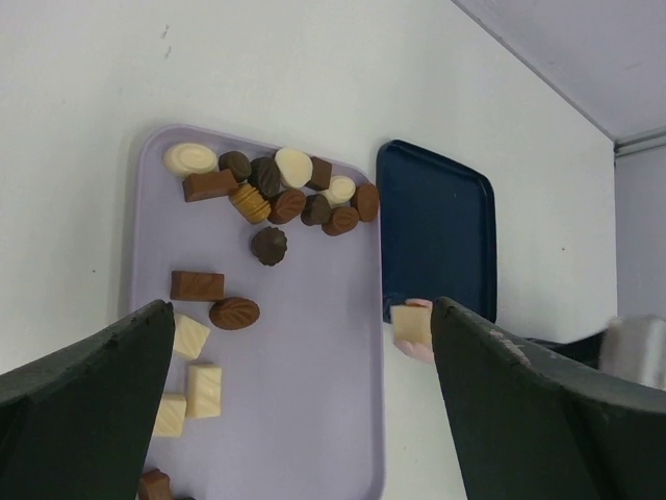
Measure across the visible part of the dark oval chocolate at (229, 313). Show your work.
True size ~ 3.6 cm
Opposite edges: (209, 313), (259, 313)
Size in pixels = 259 - 209 = 50 px
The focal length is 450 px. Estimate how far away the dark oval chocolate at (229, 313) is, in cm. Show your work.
Distance from the camera = focal length * true size / size in pixels = 450 * 3.6 / 50 = 32.4 cm
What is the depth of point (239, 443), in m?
0.327
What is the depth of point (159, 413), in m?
0.286
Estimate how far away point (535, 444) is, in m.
0.081
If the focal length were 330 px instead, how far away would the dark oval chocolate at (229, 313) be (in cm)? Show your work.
Distance from the camera = focal length * true size / size in pixels = 330 * 3.6 / 50 = 23.8 cm
